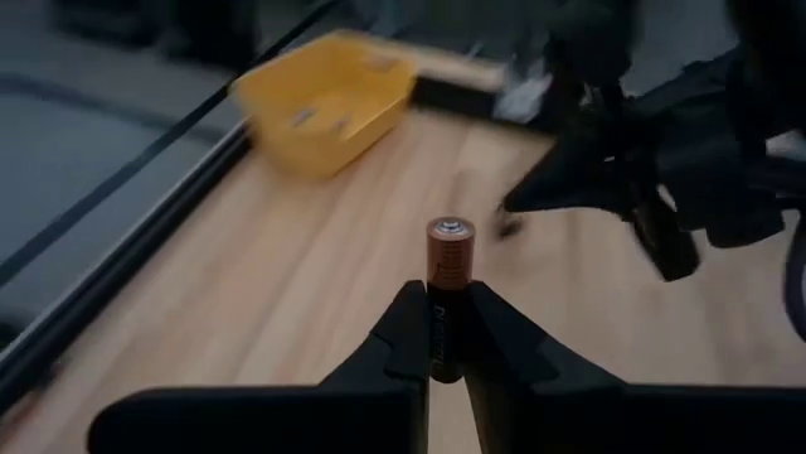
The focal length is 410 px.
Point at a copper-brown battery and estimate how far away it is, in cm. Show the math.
Location: (448, 273)
Opposite edges: (450, 217), (450, 381)
Size in the image = 381 - 217 = 164 px
Actual size ~ 4.1 cm
Depth = focal length * actual size / size in the image = 410 * 4.1 / 164 = 10.2 cm
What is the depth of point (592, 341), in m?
0.359
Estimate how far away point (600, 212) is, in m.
0.477
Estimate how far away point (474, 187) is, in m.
0.484
